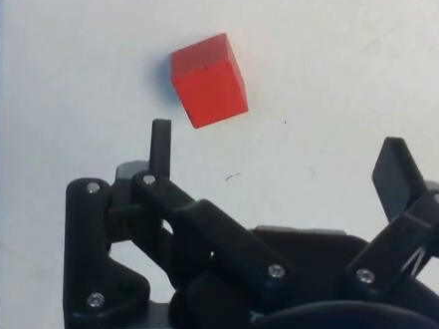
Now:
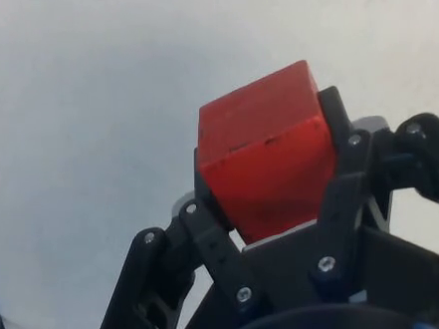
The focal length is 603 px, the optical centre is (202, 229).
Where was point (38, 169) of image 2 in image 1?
[78, 120]
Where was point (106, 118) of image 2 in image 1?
[152, 89]
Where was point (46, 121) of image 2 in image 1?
[102, 81]
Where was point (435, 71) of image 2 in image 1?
[395, 106]
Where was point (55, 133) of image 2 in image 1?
[105, 92]
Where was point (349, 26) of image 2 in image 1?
[350, 62]
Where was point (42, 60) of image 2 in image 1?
[119, 33]
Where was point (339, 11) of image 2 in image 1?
[347, 50]
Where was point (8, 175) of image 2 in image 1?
[49, 120]
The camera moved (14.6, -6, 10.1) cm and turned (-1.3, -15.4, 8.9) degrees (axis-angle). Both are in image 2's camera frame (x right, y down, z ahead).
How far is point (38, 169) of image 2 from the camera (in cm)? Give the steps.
Same point in image 1: (78, 120)
Lens distortion: small
With the camera's turn undone = (78, 120) rotated by (1.3, 15.4, -8.9) degrees = (225, 116)
Parallax in x = 225 - 38 = 187 px
Pixels from centre = 225 - 202 = 23 px
Depth = (focal length * move right - pixels from centre * move ahead) / parallax = (603 * 14.6 - 23 * 10.1) / 187 = (8803.8 - 232.3) / 187 = 8571.5 / 187 = 45.8 cm
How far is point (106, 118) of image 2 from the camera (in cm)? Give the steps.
Same point in image 1: (152, 89)
Lens distortion: small
With the camera's turn undone = (152, 89) rotated by (1.3, 15.4, -8.9) degrees = (292, 70)
Parallax in x = 292 - 106 = 186 px
Pixels from centre = 292 - 202 = 90 px
Depth = (focal length * move right - pixels from centre * move ahead) / parallax = (603 * 14.6 - 90 * 10.1) / 186 = (8803.8 - 909) / 186 = 7894.8 / 186 = 42.4 cm
